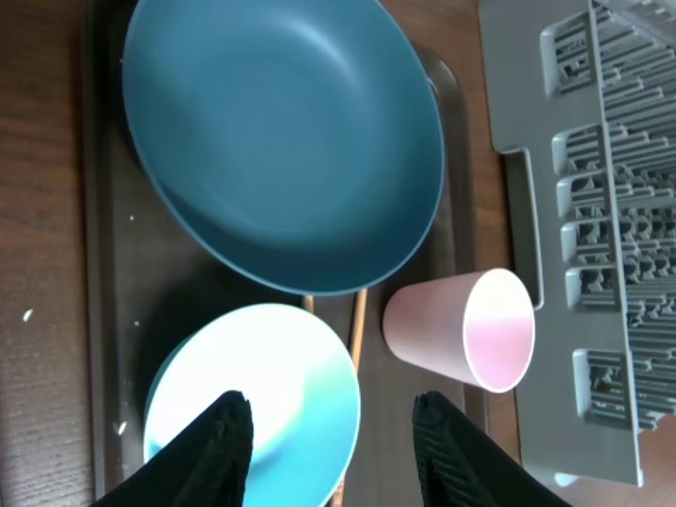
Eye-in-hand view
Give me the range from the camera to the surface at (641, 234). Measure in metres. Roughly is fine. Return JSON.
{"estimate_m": 0.62}
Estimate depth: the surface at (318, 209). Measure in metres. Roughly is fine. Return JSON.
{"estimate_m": 0.31}
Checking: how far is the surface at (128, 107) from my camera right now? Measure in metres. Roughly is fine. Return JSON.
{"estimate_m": 0.20}
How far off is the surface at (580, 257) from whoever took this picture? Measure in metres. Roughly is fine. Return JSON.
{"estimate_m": 0.40}
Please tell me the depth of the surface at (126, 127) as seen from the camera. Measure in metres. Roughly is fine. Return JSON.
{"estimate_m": 0.24}
